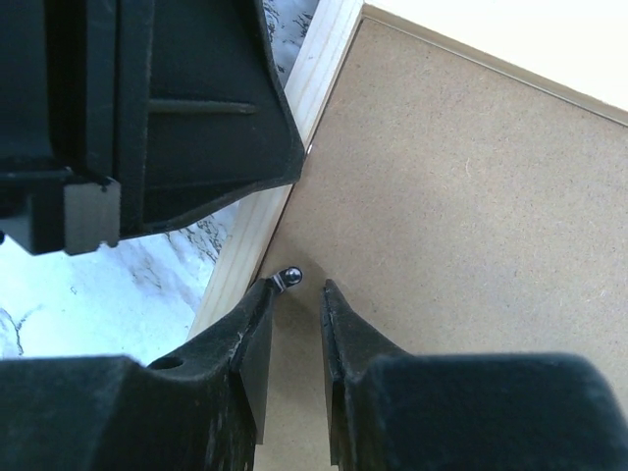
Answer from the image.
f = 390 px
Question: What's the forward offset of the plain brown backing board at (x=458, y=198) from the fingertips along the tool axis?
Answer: Close to 2.3 centimeters.

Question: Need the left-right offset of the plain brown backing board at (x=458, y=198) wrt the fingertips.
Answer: Should be 5.9 centimeters right.

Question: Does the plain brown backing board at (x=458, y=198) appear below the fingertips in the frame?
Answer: No.

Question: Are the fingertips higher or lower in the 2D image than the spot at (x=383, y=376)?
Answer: In the 2D image, the fingertips appear higher than the spot at (x=383, y=376).

